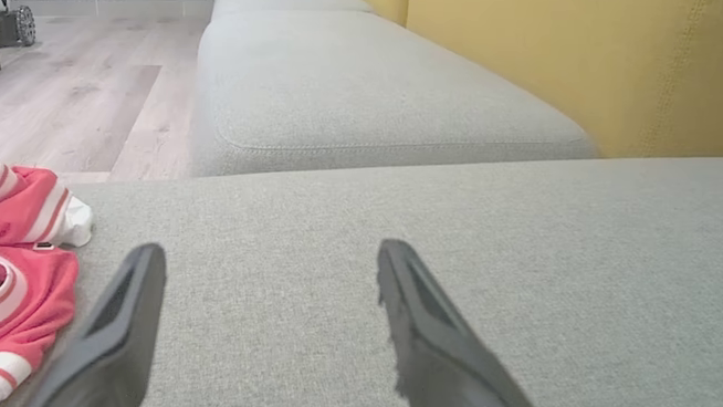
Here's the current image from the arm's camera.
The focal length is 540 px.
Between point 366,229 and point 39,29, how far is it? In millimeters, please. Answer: 3434
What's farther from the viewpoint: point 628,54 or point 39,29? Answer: point 39,29
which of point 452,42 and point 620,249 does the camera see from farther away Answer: point 452,42
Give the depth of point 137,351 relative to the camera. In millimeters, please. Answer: 79
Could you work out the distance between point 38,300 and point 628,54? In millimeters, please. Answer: 822
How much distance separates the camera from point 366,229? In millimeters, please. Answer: 418
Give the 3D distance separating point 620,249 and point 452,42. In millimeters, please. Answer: 1093
